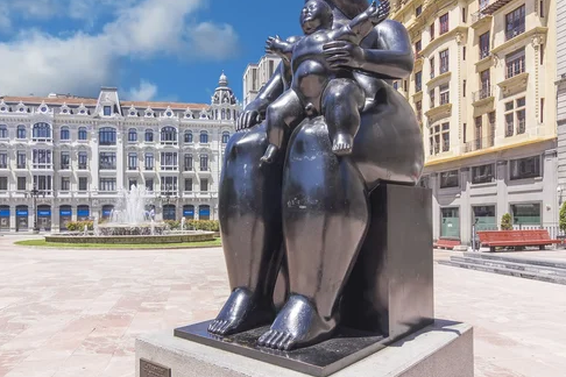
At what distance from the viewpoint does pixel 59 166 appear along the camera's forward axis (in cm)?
5440

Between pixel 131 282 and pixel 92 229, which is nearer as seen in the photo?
pixel 131 282

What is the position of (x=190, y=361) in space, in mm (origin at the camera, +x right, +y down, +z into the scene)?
(-430, 800, 2037)

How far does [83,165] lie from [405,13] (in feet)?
138

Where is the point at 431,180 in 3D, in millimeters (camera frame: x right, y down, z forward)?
(10161, -531, 30601)

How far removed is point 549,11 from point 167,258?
2180cm

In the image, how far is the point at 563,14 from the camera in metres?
21.5

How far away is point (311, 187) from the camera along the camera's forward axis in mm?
2089

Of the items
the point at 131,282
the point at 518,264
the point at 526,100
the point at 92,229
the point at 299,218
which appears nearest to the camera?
the point at 299,218

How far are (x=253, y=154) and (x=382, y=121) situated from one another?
699mm

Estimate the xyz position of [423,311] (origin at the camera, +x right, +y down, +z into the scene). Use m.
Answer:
(0.82, 0.72, 2.64)

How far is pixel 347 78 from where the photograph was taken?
221cm

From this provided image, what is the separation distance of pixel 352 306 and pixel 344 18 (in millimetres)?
1686

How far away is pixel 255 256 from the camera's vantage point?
235 cm

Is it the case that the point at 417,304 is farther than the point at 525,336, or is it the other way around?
the point at 525,336

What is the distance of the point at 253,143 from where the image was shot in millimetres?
2362

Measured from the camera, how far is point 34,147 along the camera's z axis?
53.4 metres

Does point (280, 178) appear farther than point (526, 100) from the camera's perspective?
No

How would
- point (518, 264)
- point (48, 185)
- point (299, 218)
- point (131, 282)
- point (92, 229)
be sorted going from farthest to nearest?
point (48, 185), point (92, 229), point (518, 264), point (131, 282), point (299, 218)

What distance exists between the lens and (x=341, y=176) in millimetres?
2084

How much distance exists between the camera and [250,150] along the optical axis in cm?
236

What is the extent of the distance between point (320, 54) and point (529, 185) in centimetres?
2410

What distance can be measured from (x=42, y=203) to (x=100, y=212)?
6.90 metres
